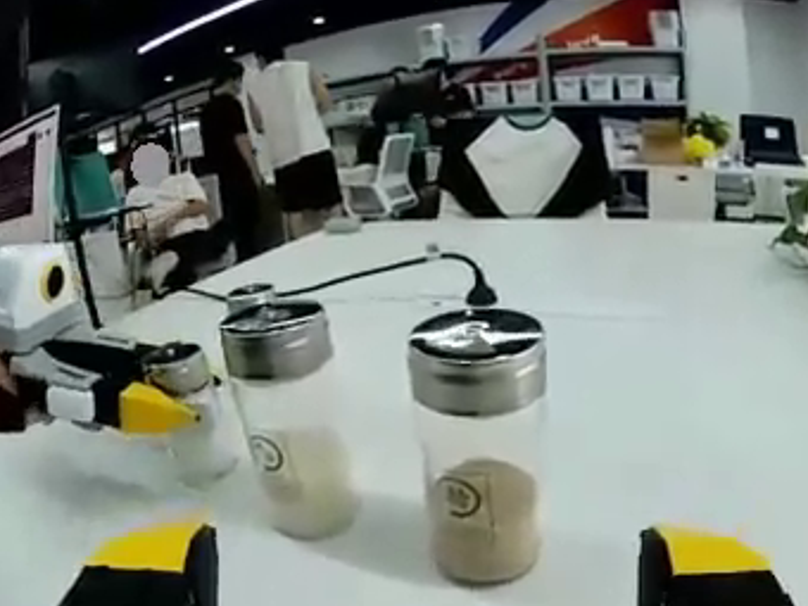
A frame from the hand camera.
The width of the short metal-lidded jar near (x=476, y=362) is 4.6cm.
